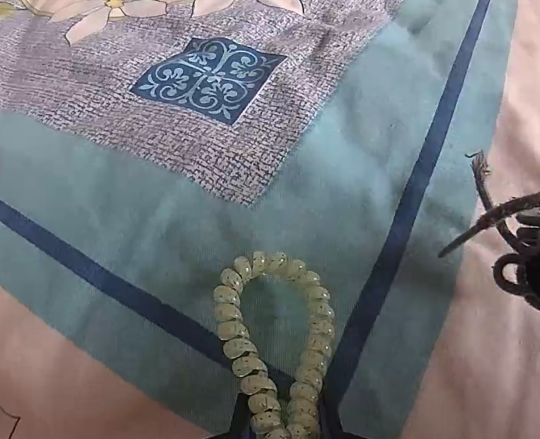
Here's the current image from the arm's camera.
Query: farther from camera: the bed at column 127, row 194 or pixel column 115, row 117?
Result: pixel column 115, row 117
Query: farther from camera: pixel column 122, row 335 or pixel column 18, row 220?
Result: pixel column 18, row 220
Query: farther from camera: pixel column 417, row 3 or pixel column 178, row 406?
Result: pixel column 417, row 3
Query: farther from camera: pixel column 0, row 185 or pixel column 368, row 397?
Result: pixel column 0, row 185
Query: Give me the direct distance from pixel column 417, row 3 to the bed at column 127, row 194.
Result: 28 cm
